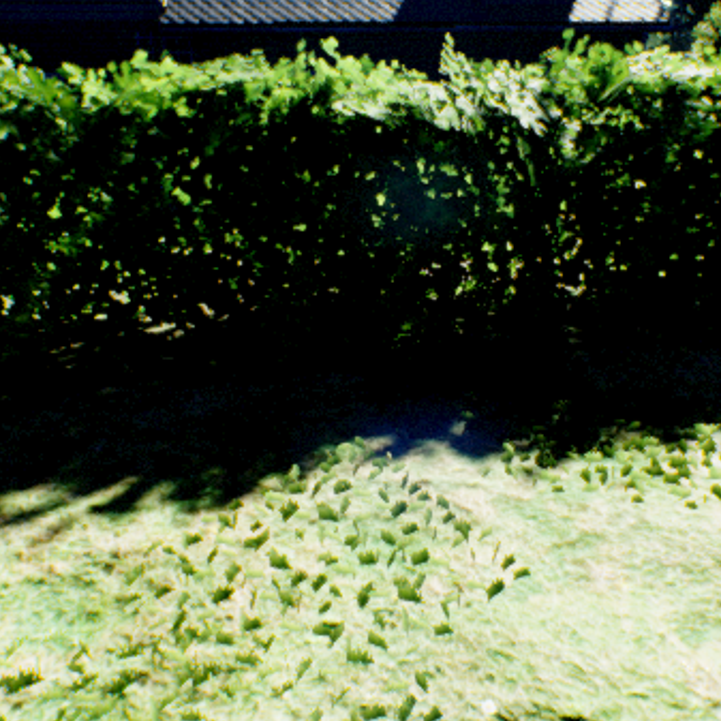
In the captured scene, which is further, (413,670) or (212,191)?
(212,191)

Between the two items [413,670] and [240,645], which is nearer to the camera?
[413,670]

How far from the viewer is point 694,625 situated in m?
2.76

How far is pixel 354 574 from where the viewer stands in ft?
10.2

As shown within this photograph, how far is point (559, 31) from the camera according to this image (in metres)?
13.6

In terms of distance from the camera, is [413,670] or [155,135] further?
[155,135]

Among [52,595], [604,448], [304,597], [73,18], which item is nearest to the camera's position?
[304,597]

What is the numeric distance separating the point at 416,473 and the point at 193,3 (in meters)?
12.9

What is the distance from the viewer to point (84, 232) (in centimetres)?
554

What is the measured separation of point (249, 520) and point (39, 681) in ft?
3.62

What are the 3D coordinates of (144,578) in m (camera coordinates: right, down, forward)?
(-1.00, 1.02, 3.43)

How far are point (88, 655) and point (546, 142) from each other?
459 cm

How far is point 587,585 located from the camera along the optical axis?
9.93 ft

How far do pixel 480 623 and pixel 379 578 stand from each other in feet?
1.71

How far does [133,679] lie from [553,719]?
1649mm

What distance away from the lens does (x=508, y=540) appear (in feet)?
11.0

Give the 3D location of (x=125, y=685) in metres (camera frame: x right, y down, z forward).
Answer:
(-0.92, 1.27, 2.91)

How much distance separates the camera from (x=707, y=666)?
8.42 feet

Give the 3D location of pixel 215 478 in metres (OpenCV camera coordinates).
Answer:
(-0.82, 0.66, 4.11)

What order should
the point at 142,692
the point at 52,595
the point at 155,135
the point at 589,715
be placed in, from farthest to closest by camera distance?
the point at 155,135 → the point at 52,595 → the point at 142,692 → the point at 589,715

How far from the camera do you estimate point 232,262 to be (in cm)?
551

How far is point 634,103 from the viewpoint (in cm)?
534

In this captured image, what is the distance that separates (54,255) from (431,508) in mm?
3537
